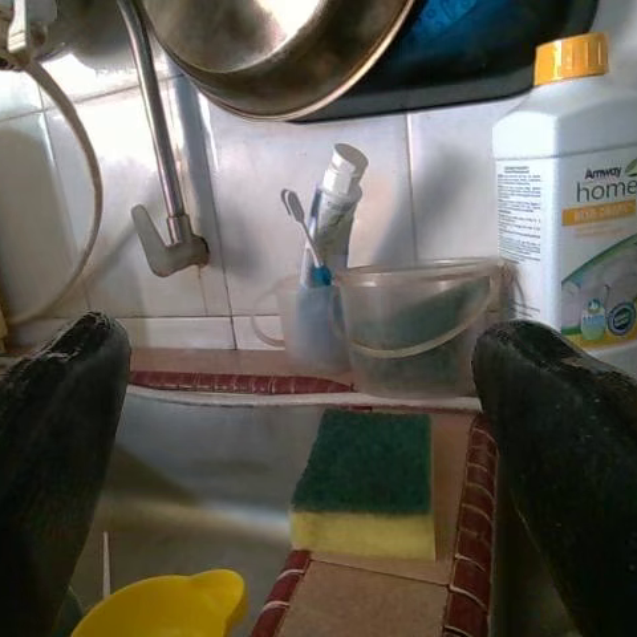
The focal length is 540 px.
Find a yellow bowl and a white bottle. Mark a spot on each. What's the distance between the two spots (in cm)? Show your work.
Yellow bowl: at (201, 604), depth ≈ 37.0 cm
White bottle: at (575, 149), depth ≈ 30.3 cm
Gap across the image ≈ 37.0 cm
Depth gap = 37.0 − 30.3 = 6.7 cm
Total distance = √(gap across the image² + depth gap²) = √(37.0² + 6.7²) = 37.6 cm
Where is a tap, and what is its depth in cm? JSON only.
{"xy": [186, 251], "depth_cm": 50.5}
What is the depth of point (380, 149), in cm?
44.1
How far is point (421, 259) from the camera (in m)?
0.453
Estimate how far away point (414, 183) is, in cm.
43.8
